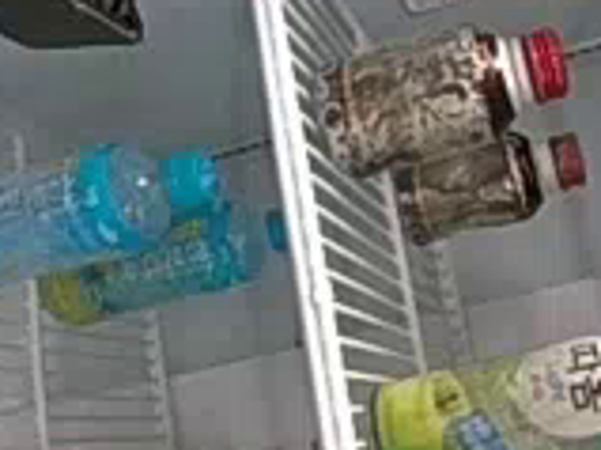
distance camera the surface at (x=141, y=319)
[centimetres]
approx. 77.1 cm
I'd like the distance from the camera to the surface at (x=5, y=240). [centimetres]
approx. 48.7 cm
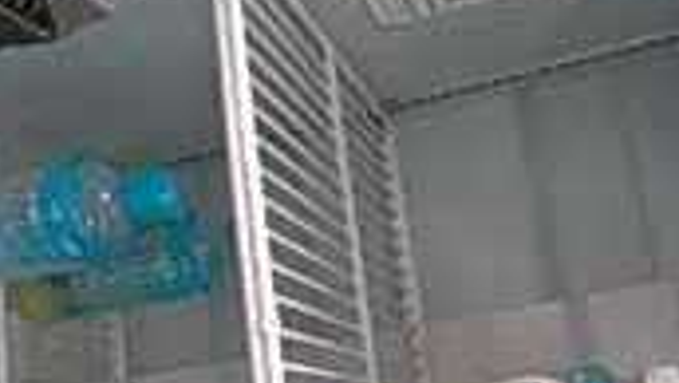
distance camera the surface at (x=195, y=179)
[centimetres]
approx. 79.0 cm
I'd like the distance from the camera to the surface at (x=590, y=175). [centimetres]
approx. 71.0 cm
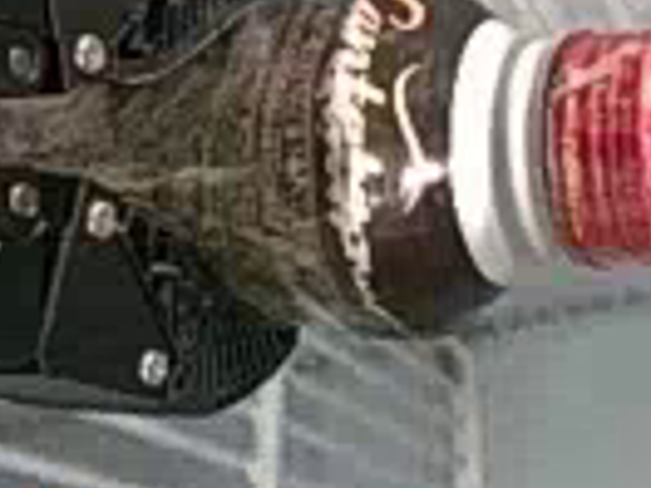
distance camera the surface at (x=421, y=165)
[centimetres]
approx. 13.7 cm
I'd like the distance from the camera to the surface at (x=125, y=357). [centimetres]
approx. 15.9 cm
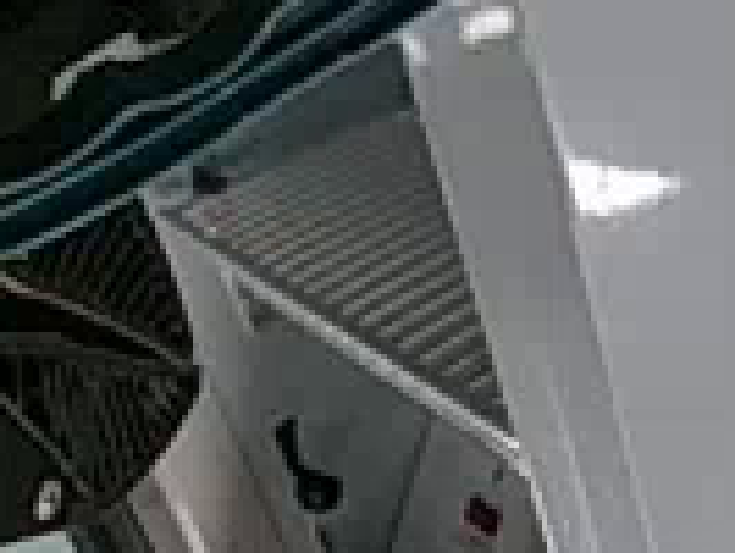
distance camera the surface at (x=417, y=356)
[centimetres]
approx. 49.5 cm
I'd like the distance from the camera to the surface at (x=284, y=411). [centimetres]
approx. 74.5 cm
